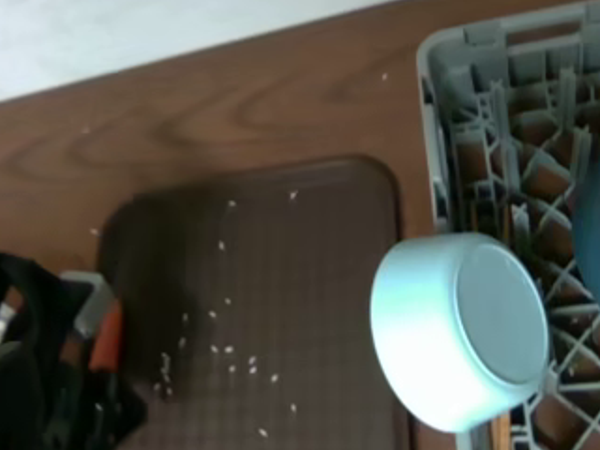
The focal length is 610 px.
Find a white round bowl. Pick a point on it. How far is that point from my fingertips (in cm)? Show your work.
Where the fingertips would meet: at (350, 391), depth ≈ 9.5 cm
White round bowl: at (460, 330), depth ≈ 32.2 cm
Ahead = object depth - fingertip depth = 32.2 - 9.5 = 22.7 cm
Right of the fingertips ≈ 5.7 cm
Down from the fingertips ≈ 5.2 cm
Total distance = sqrt(ahead^2 + right^2 + down^2) = sqrt(22.7^2 + 5.7^2 + 5.2^2) = 24.0 cm
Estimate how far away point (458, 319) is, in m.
0.32
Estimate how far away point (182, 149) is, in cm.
64.7
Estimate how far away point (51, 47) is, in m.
0.68
